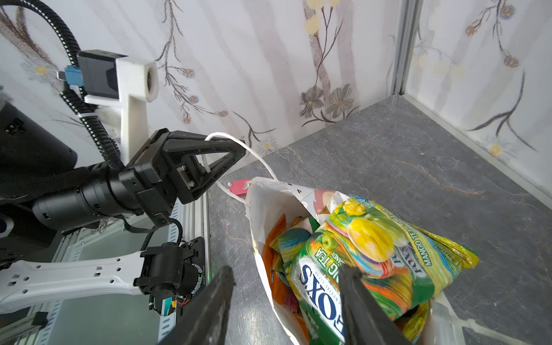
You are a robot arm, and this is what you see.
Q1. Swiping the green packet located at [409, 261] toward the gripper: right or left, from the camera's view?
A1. left

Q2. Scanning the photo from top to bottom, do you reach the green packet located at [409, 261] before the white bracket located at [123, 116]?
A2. no

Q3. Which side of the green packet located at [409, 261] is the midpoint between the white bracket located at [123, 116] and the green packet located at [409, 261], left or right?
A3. left

